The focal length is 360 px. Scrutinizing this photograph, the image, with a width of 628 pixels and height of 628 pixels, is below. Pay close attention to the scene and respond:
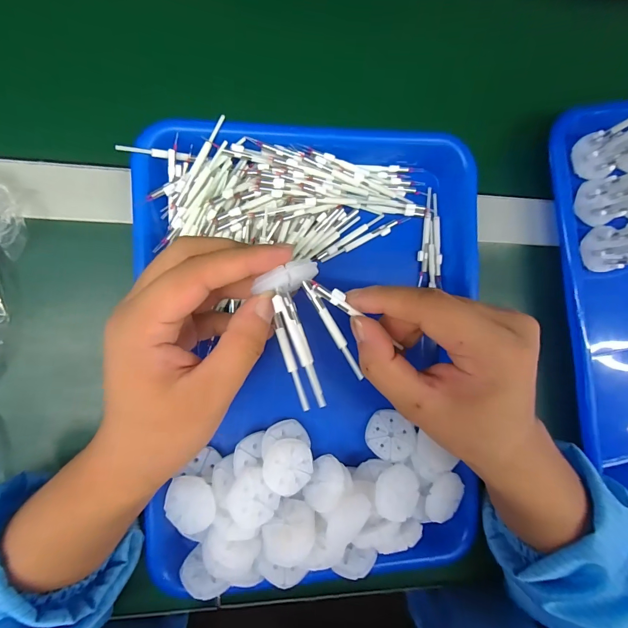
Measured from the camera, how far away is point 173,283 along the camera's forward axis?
0.17 meters

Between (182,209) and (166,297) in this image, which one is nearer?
(166,297)

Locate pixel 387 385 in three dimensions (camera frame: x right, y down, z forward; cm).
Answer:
(4.1, 4.0, 19.9)

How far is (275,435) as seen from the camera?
26.4 cm

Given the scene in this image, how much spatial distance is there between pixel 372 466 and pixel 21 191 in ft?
1.06

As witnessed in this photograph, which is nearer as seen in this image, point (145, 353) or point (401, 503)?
point (145, 353)

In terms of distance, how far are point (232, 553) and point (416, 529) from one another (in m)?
0.13

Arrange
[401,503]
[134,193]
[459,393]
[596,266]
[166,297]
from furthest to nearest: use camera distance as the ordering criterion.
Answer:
[596,266]
[401,503]
[134,193]
[459,393]
[166,297]

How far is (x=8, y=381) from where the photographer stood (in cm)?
25.7

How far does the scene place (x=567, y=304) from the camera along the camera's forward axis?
0.31m

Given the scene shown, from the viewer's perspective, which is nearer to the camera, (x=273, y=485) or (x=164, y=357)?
(x=164, y=357)

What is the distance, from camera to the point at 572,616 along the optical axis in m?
0.24

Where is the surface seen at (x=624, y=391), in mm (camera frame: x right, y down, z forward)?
(284, 71, 330)

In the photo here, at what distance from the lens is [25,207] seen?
24.8 centimetres

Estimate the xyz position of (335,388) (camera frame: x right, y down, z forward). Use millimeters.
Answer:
(18, 60, 290)

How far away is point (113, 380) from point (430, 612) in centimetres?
30.7

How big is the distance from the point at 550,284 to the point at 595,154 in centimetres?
10.8

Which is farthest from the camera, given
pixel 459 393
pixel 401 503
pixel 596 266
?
pixel 596 266

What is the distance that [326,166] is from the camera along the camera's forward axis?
0.26 m

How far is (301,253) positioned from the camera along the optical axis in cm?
27.3

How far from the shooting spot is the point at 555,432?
0.33 m

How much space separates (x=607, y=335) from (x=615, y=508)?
0.535ft

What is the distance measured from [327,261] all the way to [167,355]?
0.491ft
